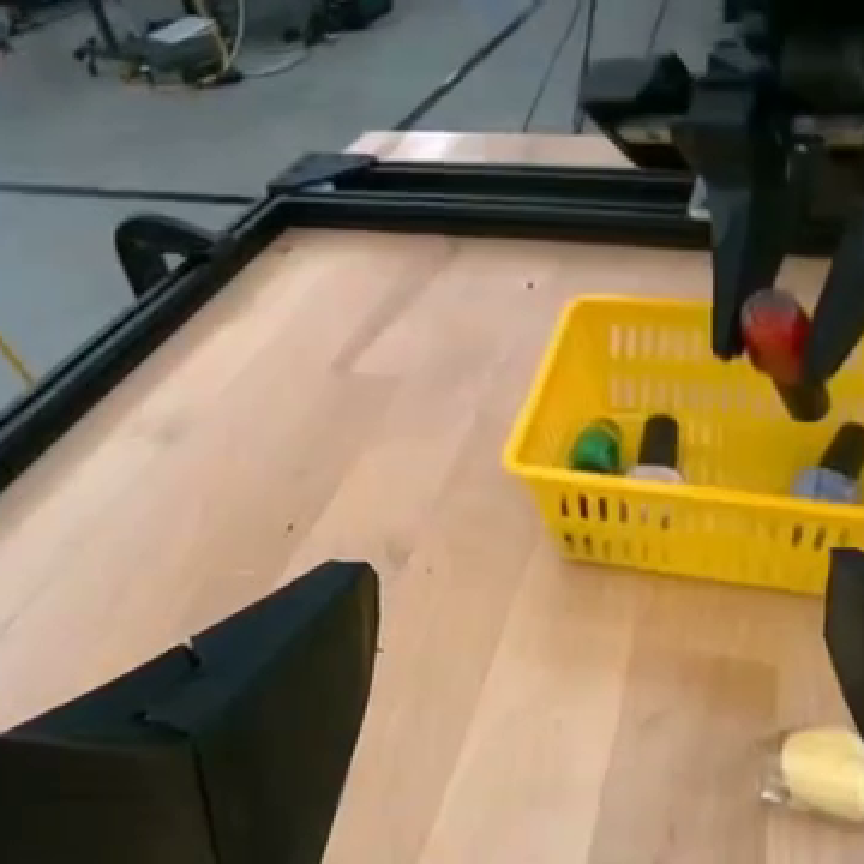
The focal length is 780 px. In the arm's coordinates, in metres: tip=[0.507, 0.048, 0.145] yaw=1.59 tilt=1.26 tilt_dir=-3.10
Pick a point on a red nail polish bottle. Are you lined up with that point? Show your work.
Red nail polish bottle: pixel (781, 354)
Going straight down, the gripper lands: below the image
Error right in the image ~ 0.063 m
Error up in the image ~ 0.125 m
Image right, in the arm's axes = (cos(yaw), sin(yaw)) = (cos(1.59), sin(1.59)) = (-0.019, 1.000)
Image up, in the arm's axes = (-sin(yaw), cos(yaw)) = (-1.000, -0.019)
Move = error right * image right + error up * image up = 0.063 * (-0.019, 1.000) + 0.125 * (-1.000, -0.019) = (-0.126, 0.061) m
Target = tip + move = (0.507, 0.048) + (-0.126, 0.061) = (0.381, 0.109) m
Length of the move = sqrt((-0.126)**2 + 0.061**2) = 0.140 m
Lined up (within 0.02 m)? 0.140 >= 0.02, so no
